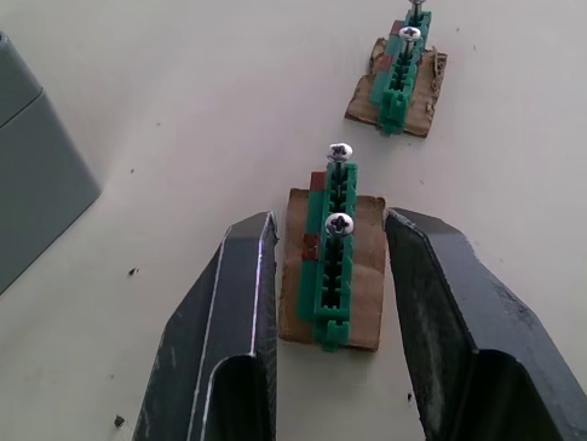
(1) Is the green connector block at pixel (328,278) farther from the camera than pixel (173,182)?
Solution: No.
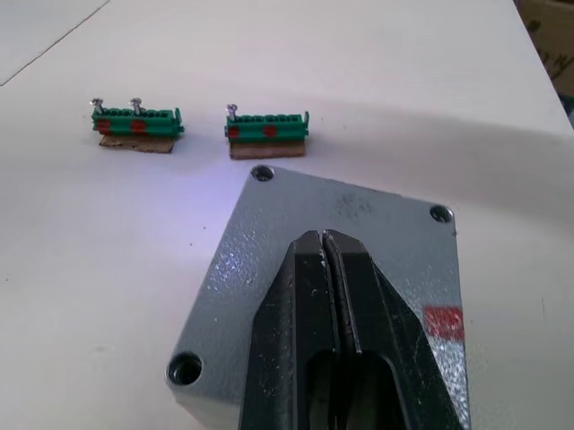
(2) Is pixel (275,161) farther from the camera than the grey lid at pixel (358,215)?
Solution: Yes.
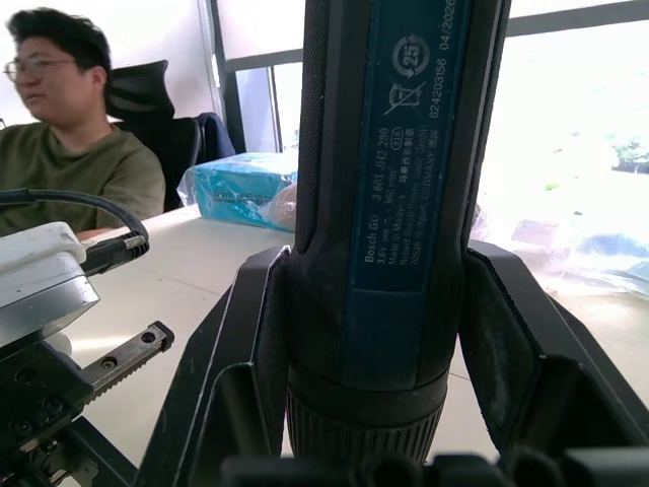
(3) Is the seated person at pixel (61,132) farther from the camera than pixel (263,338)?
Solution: Yes.
